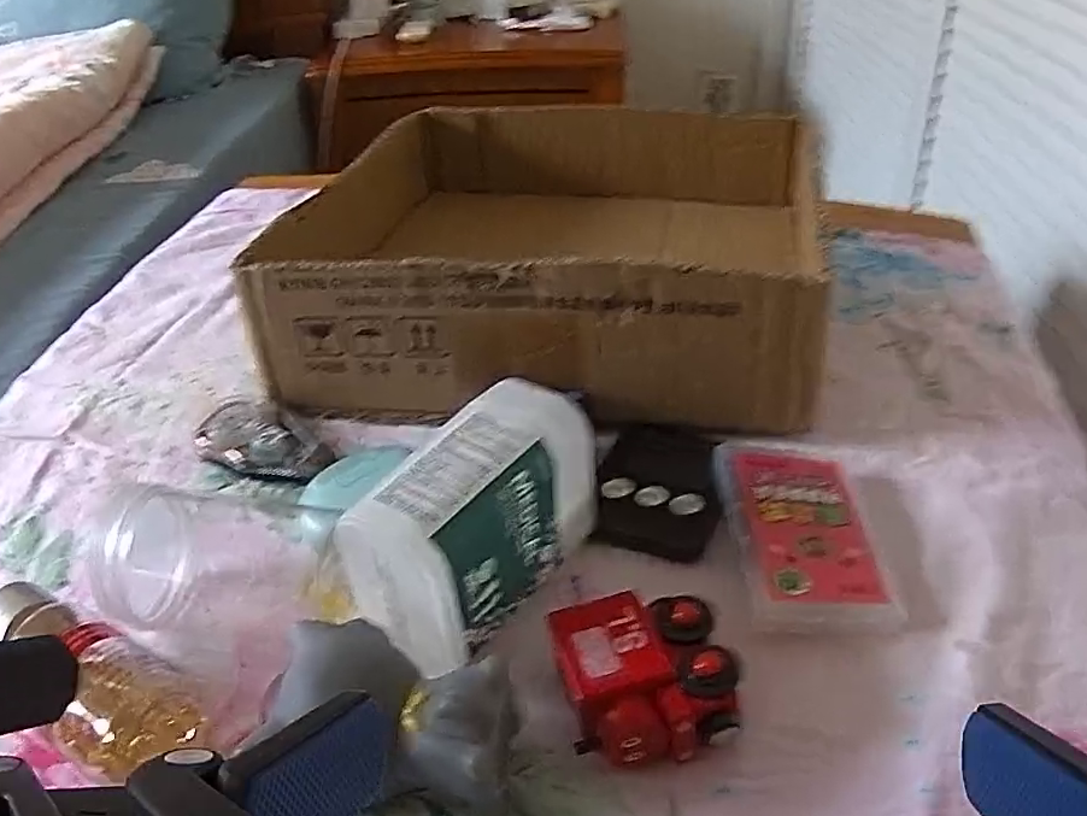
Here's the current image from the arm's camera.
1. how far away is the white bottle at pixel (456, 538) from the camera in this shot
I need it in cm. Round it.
26 cm.
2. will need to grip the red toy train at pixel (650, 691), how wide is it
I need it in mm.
49 mm.
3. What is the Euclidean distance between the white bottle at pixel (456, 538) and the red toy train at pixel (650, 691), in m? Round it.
0.07 m.
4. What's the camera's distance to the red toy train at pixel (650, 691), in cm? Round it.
26 cm.
